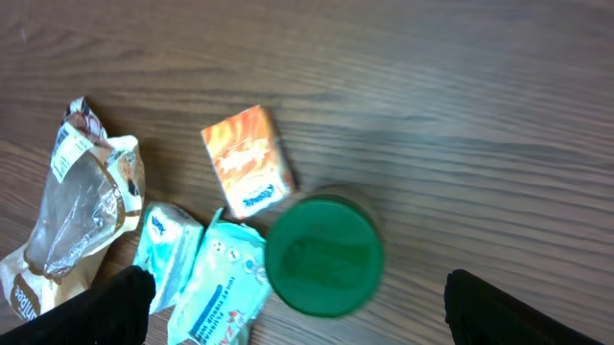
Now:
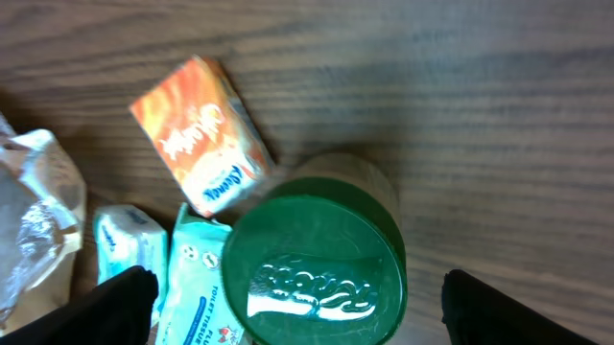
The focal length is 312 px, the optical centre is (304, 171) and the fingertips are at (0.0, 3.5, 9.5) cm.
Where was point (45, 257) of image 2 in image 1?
[107, 231]
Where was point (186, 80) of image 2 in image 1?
[248, 120]
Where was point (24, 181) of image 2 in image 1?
[108, 171]
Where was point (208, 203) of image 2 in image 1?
[244, 209]
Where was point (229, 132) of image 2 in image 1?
[272, 160]
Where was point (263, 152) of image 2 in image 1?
[291, 178]
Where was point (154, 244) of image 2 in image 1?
[193, 235]
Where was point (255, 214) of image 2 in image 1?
[288, 213]
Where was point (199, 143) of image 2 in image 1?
[248, 164]
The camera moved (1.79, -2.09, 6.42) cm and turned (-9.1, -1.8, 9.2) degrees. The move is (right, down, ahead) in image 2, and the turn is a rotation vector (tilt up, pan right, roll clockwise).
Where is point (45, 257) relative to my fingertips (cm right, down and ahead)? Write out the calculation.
Match in image 1: (107, 231)
Lens distortion: small
Without the rotation = (107, 231) rotated by (9.1, 1.8, -9.2) degrees = (133, 209)
Disparity in x = 133 - 45 = 88 px
Pixels from centre = 133 - 304 = -171 px
Depth = (focal length * move right - pixels from centre * move ahead) / disparity = (312 * 1.79 - (-171) * 6.42) / 88 = (558.48 - (-1097.82)) / 88 = 1656.3 / 88 = 18.8 cm
Right of the camera: about -15.8 cm
Down from the camera: about 5.3 cm
From the fingertips = (right, down, depth) - fingertips = (-15.8, 5.3, 18.8) - (0.0, 3.5, 9.5) = (-15.8, 1.8, 9.3) cm
Between the fingers? no
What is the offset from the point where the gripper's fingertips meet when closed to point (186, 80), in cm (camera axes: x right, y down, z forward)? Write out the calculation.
Match in image 1: (248, 120)
Lens distortion: small
Without the rotation = (248, 120) rotated by (9.1, 1.8, -9.2) degrees = (244, 77)
Disparity in x = 244 - 186 = 58 px
Pixels from centre = 244 - 304 = -60 px
Depth = (focal length * move right - pixels from centre * move ahead) / disparity = (312 * 1.79 - (-60) * 6.42) / 58 = (558.48 - (-385.2)) / 58 = 943.68 / 58 = 16.3 cm
Right of the camera = (x - centre x) * depth / focal length = (186 - 304) * 16.3 / 312 = -6.2 cm
Down from the camera = (y - centre y) * depth / focal length = (80 - 171) * 16.3 / 312 = -4.8 cm
From the fingertips = (right, down, depth) - fingertips = (-6.2, -4.8, 16.3) - (0.0, 3.5, 9.5) = (-6.2, -8.3, 6.8) cm
Between the fingers? no
